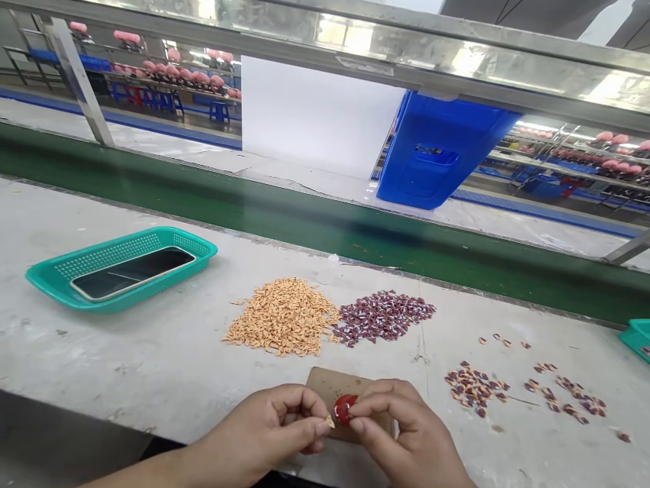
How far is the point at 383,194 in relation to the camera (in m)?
0.979

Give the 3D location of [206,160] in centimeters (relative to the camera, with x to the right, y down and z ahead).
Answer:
(-48.6, -45.4, 102.7)

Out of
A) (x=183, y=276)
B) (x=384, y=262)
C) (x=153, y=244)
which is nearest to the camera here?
(x=183, y=276)

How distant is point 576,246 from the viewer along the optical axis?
0.936 m

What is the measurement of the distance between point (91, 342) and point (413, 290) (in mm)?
532

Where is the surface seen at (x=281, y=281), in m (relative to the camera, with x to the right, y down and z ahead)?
(-0.080, 0.094, 0.459)

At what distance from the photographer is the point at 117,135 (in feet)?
3.664

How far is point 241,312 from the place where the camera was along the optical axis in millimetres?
395

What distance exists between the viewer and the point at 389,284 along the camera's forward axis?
0.515 m

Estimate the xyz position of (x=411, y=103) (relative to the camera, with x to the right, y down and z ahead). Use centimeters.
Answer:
(26.2, -55.8, 73.0)

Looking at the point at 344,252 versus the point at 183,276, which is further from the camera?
the point at 344,252

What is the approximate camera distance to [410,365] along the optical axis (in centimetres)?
36.1

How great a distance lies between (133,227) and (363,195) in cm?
75.2

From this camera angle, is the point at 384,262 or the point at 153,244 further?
the point at 384,262

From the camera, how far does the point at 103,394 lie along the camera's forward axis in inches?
10.89

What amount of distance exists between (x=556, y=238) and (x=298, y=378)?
123.7 cm

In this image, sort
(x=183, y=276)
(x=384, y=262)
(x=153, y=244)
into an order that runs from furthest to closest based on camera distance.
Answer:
(x=384, y=262)
(x=153, y=244)
(x=183, y=276)

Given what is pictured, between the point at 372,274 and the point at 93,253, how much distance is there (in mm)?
503

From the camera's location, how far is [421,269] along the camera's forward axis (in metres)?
0.597

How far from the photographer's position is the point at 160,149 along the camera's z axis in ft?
3.433

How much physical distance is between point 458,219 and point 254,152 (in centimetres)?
105.2

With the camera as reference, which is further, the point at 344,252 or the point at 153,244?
the point at 344,252

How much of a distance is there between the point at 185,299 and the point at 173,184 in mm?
585
